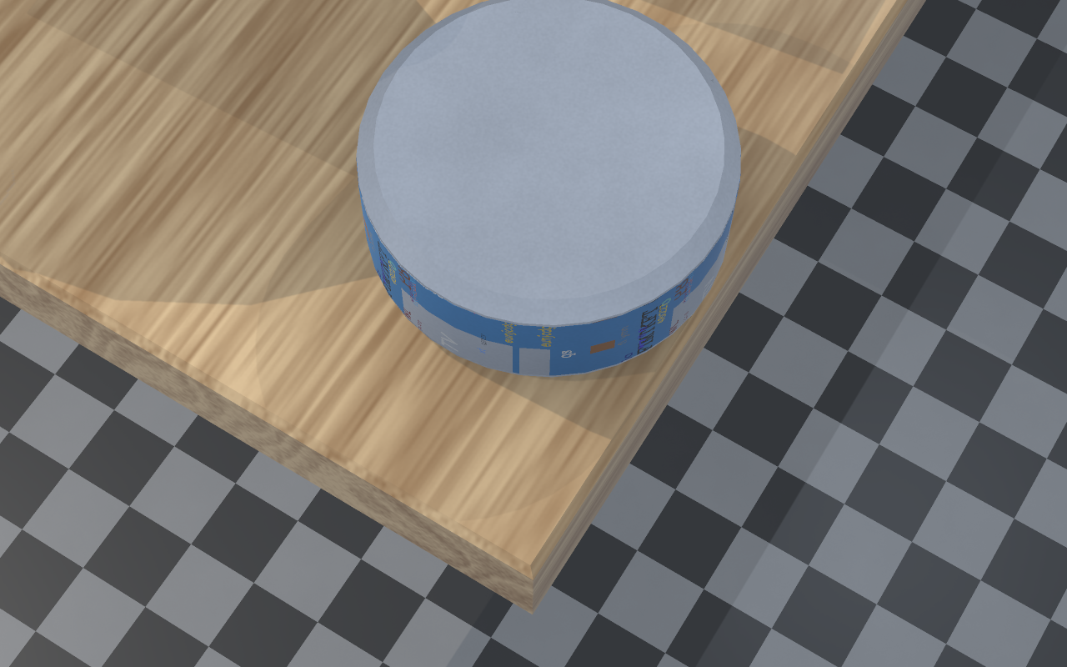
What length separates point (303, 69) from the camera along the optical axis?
0.481m

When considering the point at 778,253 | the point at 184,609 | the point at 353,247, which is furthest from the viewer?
the point at 778,253

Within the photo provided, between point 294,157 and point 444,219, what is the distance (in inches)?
2.47

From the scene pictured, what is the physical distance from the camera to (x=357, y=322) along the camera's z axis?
45.1cm

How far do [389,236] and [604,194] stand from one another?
0.047m

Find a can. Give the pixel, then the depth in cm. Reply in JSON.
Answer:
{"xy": [548, 183], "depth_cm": 42.7}

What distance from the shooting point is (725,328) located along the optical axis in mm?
1233

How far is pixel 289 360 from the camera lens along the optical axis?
0.447 meters

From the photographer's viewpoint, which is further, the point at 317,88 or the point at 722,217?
the point at 317,88

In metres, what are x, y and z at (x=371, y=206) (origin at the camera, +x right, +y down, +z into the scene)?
(-0.035, -0.028, 0.428)

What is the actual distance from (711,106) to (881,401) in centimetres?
80.2

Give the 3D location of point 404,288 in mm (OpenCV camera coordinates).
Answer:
(-28, -10, 432)

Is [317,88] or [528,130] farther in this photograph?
[317,88]

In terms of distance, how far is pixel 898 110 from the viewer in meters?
1.302

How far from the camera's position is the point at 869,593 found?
45.67 inches

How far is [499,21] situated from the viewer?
44.5 cm

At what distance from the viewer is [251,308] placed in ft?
1.485

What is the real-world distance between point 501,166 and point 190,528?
787 mm
